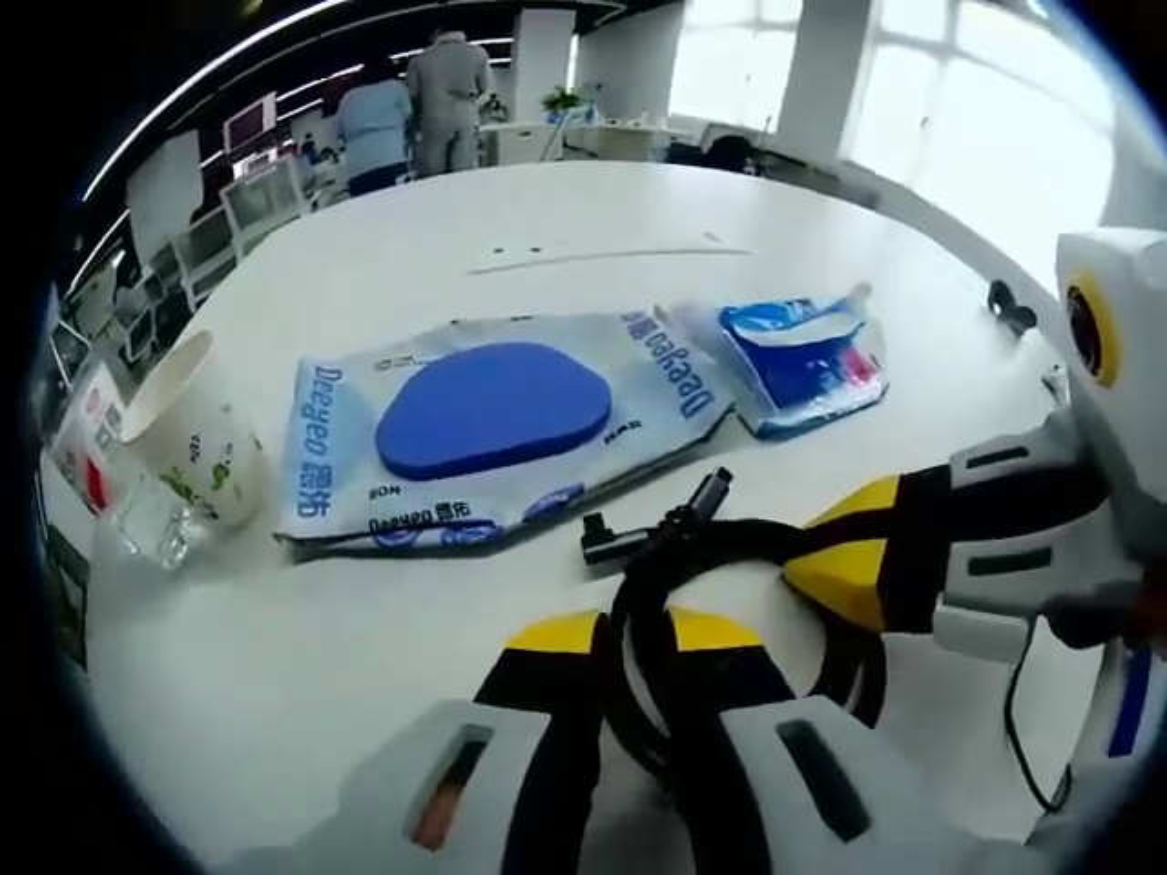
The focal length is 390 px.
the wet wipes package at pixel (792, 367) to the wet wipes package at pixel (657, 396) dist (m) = 0.08
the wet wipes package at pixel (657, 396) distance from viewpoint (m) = 0.18
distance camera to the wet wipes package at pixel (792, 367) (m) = 0.20
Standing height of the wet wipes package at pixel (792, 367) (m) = 0.05
